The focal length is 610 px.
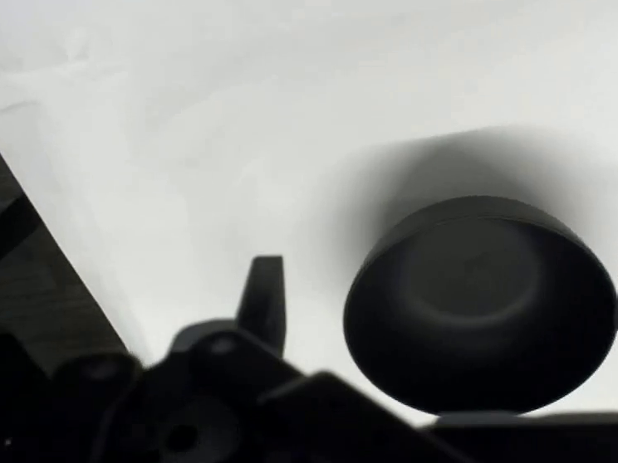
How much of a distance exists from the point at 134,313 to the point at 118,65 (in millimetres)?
185

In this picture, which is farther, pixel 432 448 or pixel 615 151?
pixel 615 151

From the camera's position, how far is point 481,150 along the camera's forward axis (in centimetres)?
38.5

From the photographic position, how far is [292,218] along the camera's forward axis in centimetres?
43.3

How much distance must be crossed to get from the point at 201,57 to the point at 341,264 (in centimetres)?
16.9

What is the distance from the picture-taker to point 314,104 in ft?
1.31

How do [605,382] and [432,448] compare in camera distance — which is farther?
[605,382]

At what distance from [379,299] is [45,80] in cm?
25.4

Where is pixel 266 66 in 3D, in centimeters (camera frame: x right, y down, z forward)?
(-2.6, -10.4, 39.4)

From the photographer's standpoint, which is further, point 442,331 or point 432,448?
point 442,331

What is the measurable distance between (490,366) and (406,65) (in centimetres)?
21.0

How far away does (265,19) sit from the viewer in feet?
1.25

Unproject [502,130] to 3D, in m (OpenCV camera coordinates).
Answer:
(0.122, -0.063, 0.377)

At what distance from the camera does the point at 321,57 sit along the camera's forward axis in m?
0.39

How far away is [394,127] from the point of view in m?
0.39

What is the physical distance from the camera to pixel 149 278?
0.46 metres

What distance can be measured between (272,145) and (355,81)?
0.07 metres

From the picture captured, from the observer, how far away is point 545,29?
0.35 m

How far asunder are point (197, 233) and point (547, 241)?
241mm

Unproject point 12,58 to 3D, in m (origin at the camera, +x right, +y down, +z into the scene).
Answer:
(-0.178, -0.105, 0.393)

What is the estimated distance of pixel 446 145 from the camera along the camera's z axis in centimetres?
38.9
